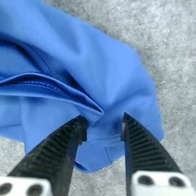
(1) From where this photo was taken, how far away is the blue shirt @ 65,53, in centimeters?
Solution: ~11.2 cm.
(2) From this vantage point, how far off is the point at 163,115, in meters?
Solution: ~0.173 m.
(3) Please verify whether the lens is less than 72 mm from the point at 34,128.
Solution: No.
